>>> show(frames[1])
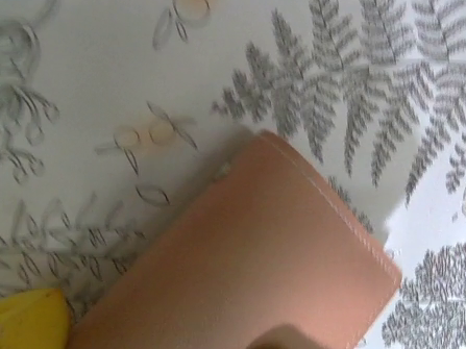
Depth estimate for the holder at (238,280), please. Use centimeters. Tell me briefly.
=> It's roughly 10.3 centimeters from the lens.
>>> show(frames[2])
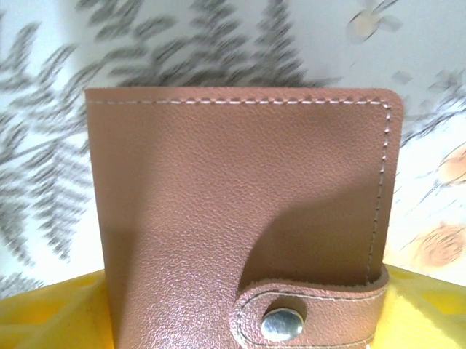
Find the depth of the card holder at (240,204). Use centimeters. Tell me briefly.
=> Approximately 6.6 centimeters.
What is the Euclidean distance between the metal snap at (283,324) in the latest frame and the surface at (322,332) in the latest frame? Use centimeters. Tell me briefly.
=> roughly 1.2 centimeters
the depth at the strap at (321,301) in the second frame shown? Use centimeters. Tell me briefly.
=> 7.0 centimeters or so.
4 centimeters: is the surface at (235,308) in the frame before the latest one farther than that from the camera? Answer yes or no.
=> Yes
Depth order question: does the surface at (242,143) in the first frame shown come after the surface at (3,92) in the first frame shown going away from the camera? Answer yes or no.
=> Yes
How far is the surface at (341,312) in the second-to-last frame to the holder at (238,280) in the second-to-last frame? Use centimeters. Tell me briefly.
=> Roughly 3.7 centimeters.
